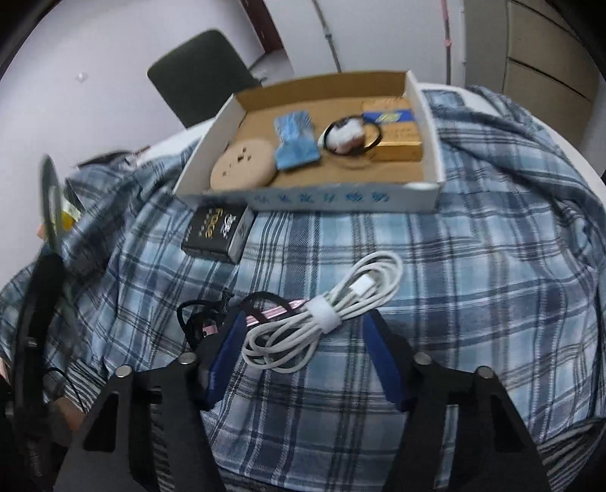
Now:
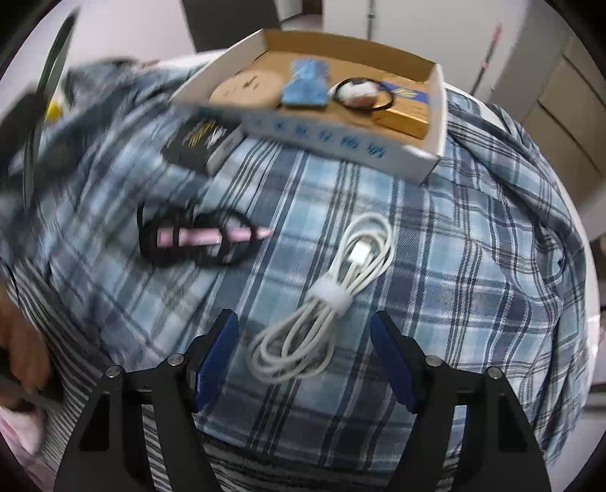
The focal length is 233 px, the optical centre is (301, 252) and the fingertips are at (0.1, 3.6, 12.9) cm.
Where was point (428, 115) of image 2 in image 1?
[418, 134]
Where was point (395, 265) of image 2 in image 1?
[427, 303]
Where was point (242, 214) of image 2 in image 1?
[275, 295]
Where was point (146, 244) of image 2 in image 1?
[193, 338]
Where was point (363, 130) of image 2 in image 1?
[362, 182]
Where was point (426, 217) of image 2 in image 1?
[445, 244]
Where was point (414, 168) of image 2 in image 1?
[421, 201]
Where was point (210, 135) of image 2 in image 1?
[222, 224]
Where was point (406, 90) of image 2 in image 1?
[389, 113]
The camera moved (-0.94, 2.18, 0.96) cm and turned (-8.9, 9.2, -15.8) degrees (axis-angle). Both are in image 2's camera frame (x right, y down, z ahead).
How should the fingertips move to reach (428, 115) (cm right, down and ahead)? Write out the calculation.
Match in image 1: (418, 134)
Lens distortion: too large to triangulate
Depth by eye ≈ 17.0 cm
Right of the camera ≈ 12.1 cm
Down from the camera ≈ -13.1 cm
From the fingertips = (right, down, depth) - fingertips = (12.1, -13.1, 17.0) - (0.1, 3.6, 12.9) = (12.0, -16.7, 4.1) cm
Between the fingers? no
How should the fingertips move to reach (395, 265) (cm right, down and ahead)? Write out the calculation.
Match in image 1: (427, 303)
Lens distortion: too large to triangulate
Depth by eye ≈ 14.6 cm
Right of the camera ≈ 6.2 cm
Down from the camera ≈ 0.9 cm
From the fingertips = (right, down, depth) - fingertips = (6.2, 0.9, 14.6) - (0.1, 3.6, 12.9) = (6.1, -2.7, 1.7) cm
Between the fingers? no
